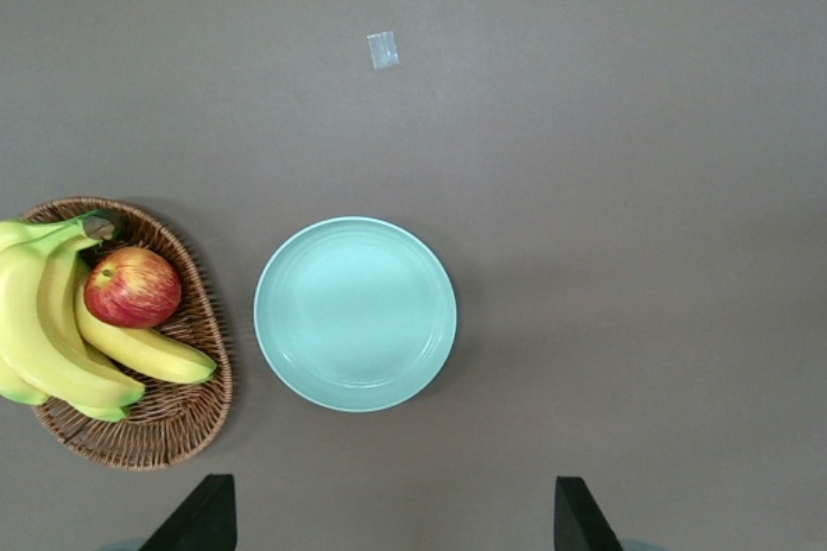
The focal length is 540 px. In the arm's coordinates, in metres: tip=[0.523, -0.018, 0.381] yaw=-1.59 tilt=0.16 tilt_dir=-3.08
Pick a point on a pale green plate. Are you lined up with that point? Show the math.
Pale green plate: at (354, 313)
Where the gripper would land: (415, 254)
Error right in the image: about -0.063 m
Error up in the image: about -0.061 m
Image right, in the arm's axes = (cos(yaw), sin(yaw)) = (cos(-1.59), sin(-1.59)) = (-0.019, -1.000)
Image up, in the arm's axes = (-sin(yaw), cos(yaw)) = (1.000, -0.019)
Move = error right * image right + error up * image up = -0.063 * (-0.019, -1.000) + (-0.061) * (1.000, -0.019) = (-0.060, 0.064) m
Target = tip + move = (0.523, -0.018) + (-0.060, 0.064) = (0.463, 0.046) m
Length of the move = sqrt((-0.060)^2 + 0.064^2) = 0.088 m
Lined up (within 0.02 m)? 0.088 >= 0.02, so no
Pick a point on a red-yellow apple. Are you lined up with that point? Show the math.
Red-yellow apple: at (131, 288)
Where the gripper would land: (415, 254)
Error right in the image: about -0.245 m
Error up in the image: about -0.012 m
Image right, in the arm's axes = (cos(yaw), sin(yaw)) = (cos(-1.59), sin(-1.59)) = (-0.019, -1.000)
Image up, in the arm's axes = (-sin(yaw), cos(yaw)) = (1.000, -0.019)
Move = error right * image right + error up * image up = -0.245 * (-0.019, -1.000) + (-0.012) * (1.000, -0.019) = (-0.007, 0.245) m
Target = tip + move = (0.523, -0.018) + (-0.007, 0.245) = (0.516, 0.227) m
Length of the move = sqrt((-0.007)^2 + 0.245^2) = 0.245 m
Lined up (within 0.02 m)? 0.245 >= 0.02, so no
